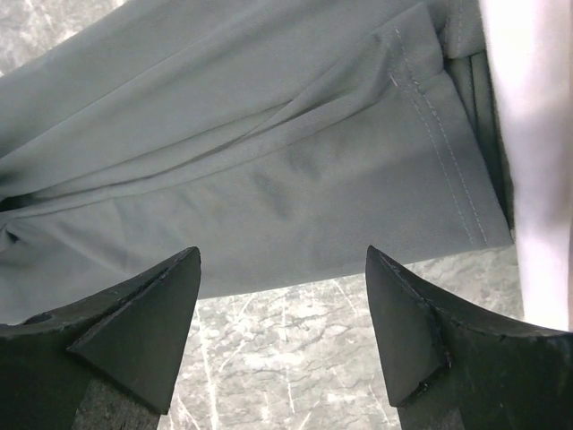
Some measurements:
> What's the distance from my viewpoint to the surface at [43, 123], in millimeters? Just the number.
275
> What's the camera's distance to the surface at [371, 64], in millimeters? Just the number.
191
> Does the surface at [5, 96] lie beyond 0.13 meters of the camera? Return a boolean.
True
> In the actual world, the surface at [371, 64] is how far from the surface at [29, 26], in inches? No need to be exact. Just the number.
10
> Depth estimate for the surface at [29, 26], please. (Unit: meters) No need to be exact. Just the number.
0.25
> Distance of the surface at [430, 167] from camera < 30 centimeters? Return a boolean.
True
